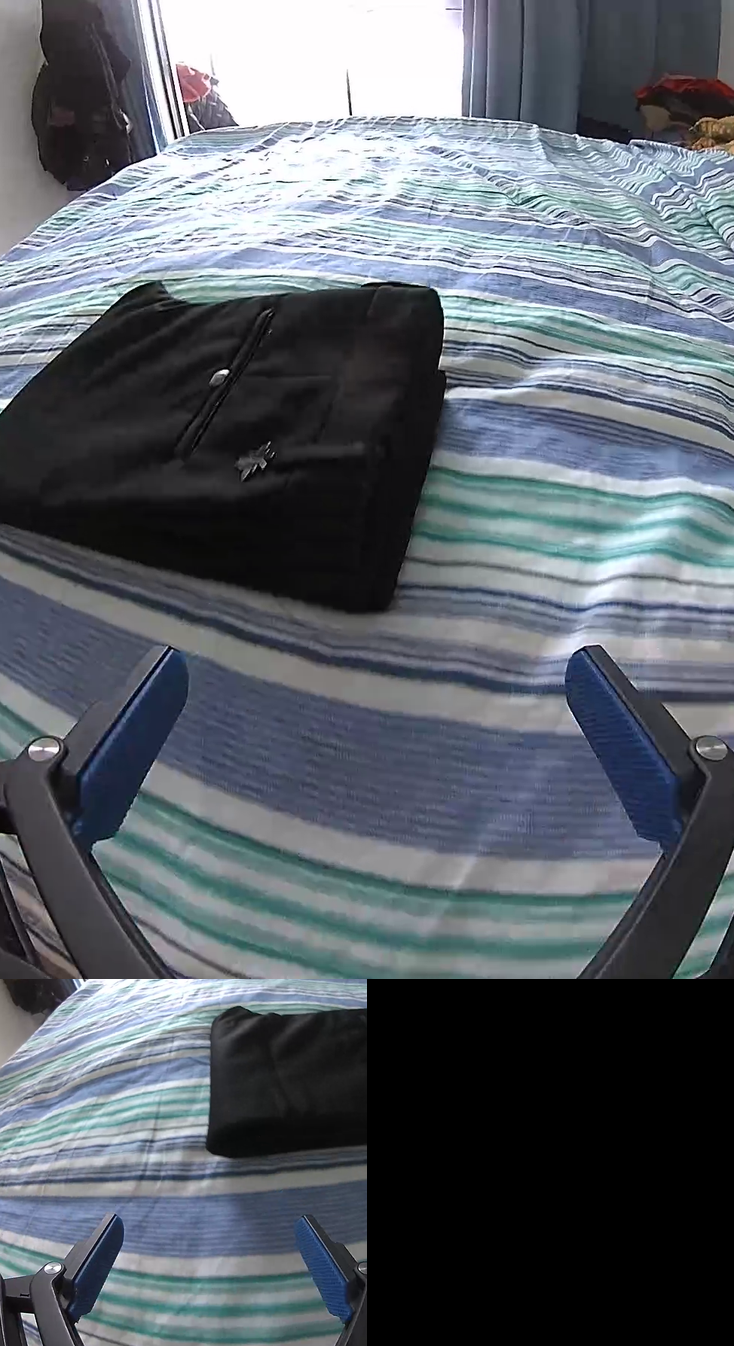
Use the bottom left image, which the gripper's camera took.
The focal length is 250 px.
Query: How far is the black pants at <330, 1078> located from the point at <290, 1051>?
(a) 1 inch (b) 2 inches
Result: b
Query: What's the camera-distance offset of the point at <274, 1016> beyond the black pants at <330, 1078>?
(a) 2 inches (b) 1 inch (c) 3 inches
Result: c
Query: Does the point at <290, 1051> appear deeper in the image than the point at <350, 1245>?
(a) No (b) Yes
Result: b
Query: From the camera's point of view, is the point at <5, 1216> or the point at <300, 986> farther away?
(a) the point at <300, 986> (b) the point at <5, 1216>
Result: a
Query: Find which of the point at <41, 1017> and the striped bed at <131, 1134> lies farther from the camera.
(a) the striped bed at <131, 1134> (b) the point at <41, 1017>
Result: b
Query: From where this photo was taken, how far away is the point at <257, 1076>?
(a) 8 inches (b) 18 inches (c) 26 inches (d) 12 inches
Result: a
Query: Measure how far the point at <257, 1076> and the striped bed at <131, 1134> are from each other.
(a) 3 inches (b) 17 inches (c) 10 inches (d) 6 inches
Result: d
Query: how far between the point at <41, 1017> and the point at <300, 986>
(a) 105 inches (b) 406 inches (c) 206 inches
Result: a
